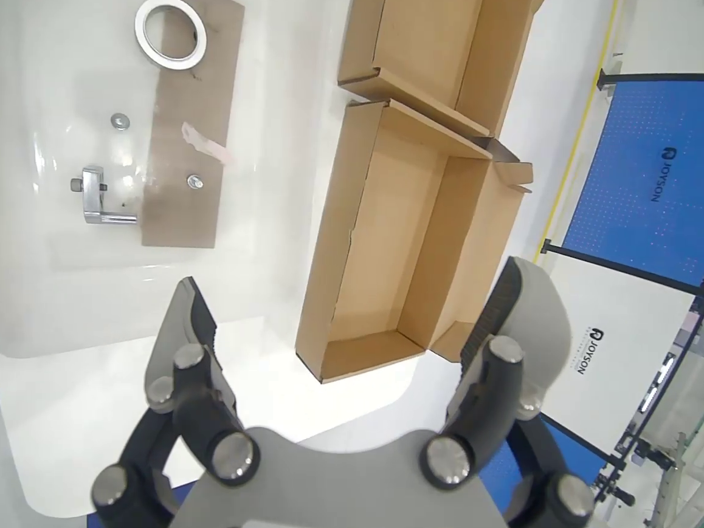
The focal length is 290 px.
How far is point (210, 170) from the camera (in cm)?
26.7
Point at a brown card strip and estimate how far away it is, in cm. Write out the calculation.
Position in the image: (193, 101)
Endpoints: (154, 109), (228, 118)
Span in the image = √((228 − 154)² + (118 − 109)²) = 75 px
Physical span ≈ 6.1 cm
Distance = focal length × physical span / span in the image = 290 × 6.1 / 75 = 23.6 cm
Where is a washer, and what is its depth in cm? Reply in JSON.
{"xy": [160, 0], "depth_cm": 20.2}
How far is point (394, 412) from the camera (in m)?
2.17
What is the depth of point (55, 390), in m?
0.24
